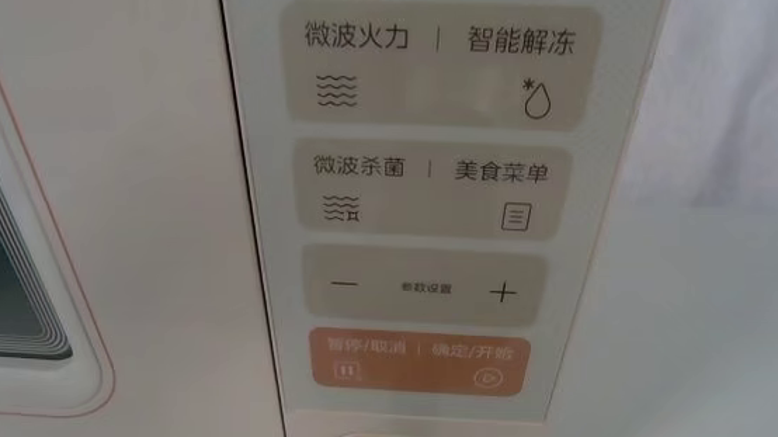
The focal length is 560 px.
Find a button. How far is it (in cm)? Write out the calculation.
Position in the image: (361, 283)
Opposite edges: (305, 280), (541, 292)
Size in the image = sqrt((541 - 305)^2 + (292 - 280)^2) = 236 px
Physical size ≈ 5.7 cm
Depth = focal length * physical size / size in the image = 560 * 5.7 / 236 = 13.5 cm
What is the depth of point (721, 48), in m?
0.403
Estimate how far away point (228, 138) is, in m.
0.115
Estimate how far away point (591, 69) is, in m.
0.102
